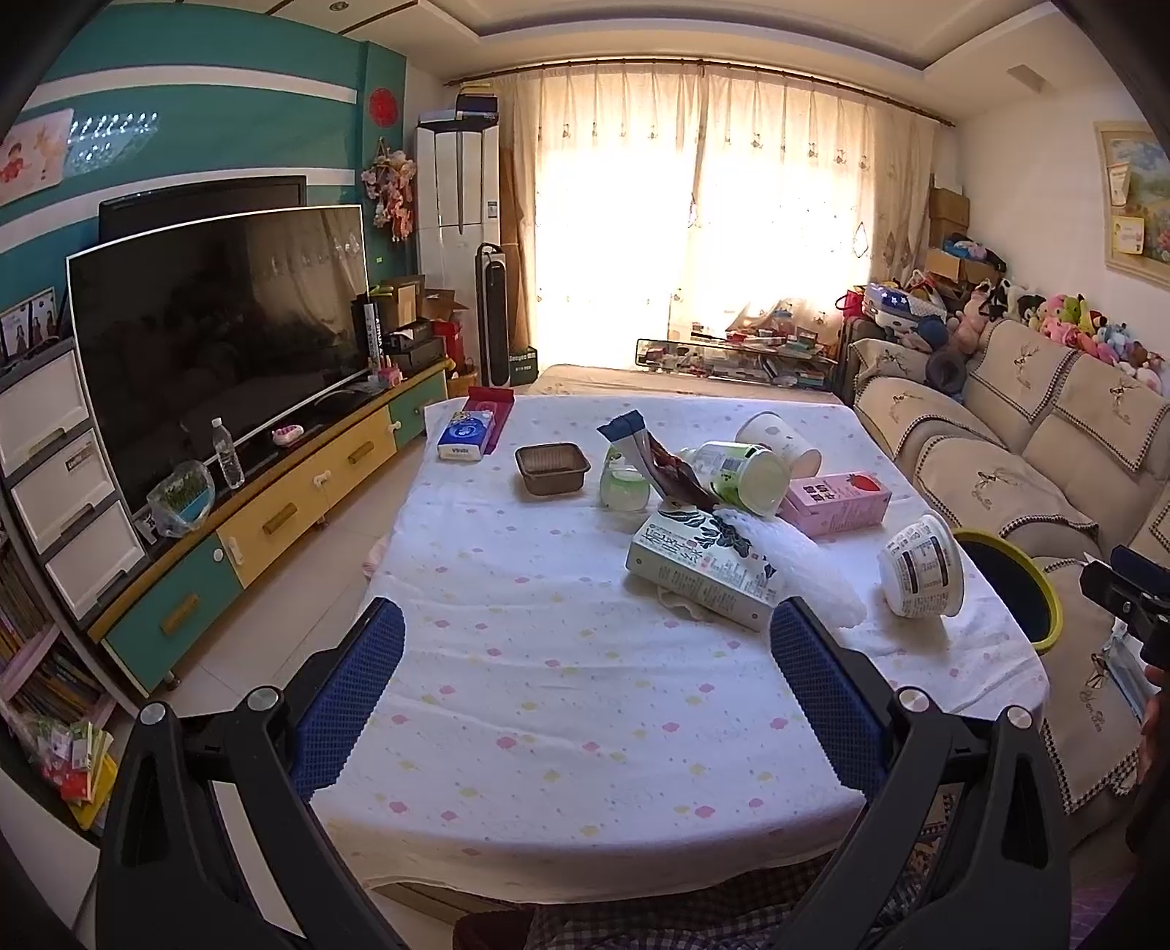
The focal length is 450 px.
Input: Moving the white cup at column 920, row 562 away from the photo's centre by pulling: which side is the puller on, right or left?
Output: right
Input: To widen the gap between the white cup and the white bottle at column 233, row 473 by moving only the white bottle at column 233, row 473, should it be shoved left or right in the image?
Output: left
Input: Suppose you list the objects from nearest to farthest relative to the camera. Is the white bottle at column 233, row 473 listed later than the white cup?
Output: yes
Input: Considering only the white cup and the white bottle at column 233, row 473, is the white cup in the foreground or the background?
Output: the foreground
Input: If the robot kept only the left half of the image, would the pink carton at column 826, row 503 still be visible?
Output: no
